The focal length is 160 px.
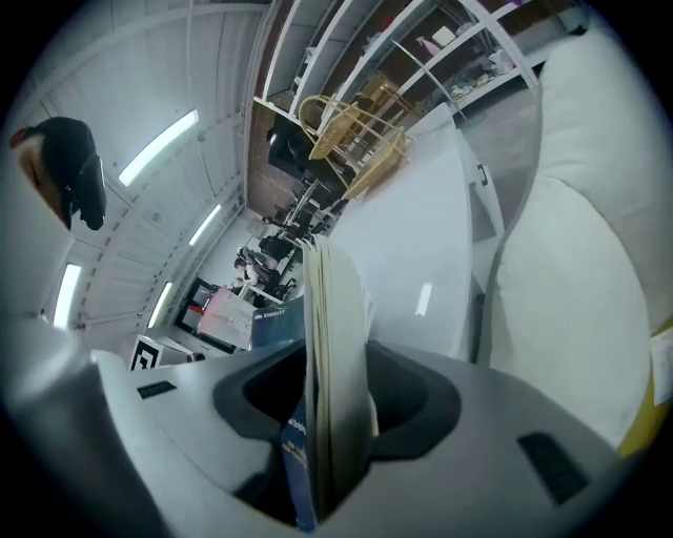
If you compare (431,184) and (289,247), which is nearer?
(431,184)

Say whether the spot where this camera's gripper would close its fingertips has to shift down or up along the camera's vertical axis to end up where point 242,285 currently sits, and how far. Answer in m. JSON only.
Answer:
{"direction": "down", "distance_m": 0.245}

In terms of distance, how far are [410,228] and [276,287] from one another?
3.054 m

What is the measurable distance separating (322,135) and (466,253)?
42.4 centimetres

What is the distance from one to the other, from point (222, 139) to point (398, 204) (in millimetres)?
3897

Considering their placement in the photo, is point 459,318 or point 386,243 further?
point 386,243

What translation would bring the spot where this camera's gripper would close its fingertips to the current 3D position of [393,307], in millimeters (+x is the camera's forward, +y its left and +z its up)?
(75, -73, 3)

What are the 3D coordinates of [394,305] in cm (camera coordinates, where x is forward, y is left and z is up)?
(18.2, -6.7, -4.8)

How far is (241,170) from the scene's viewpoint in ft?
11.728

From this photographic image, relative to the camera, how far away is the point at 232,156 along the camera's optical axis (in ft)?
9.600

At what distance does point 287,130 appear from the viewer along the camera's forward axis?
180.2cm

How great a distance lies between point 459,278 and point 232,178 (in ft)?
17.218

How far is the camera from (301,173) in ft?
8.676

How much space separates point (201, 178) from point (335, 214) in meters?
2.980

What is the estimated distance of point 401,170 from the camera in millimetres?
371

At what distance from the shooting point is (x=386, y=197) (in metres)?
0.365

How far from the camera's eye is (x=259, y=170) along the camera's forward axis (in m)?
3.358

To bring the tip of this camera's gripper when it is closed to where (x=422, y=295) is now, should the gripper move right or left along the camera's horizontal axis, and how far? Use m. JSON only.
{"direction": "right", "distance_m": 0.096}

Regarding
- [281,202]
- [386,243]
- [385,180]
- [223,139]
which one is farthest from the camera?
[281,202]

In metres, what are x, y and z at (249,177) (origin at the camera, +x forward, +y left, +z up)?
(3.674, 2.428, 2.415)

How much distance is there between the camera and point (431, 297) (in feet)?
0.479

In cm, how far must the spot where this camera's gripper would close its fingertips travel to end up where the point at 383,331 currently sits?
9.3

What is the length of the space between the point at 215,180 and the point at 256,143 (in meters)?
1.342

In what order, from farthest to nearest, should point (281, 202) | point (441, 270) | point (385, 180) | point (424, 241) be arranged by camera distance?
point (281, 202) → point (385, 180) → point (424, 241) → point (441, 270)

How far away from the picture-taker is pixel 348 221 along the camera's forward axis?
0.525 m

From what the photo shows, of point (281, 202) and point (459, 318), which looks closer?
point (459, 318)

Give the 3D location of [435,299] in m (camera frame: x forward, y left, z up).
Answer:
(0.141, -0.096, -0.034)
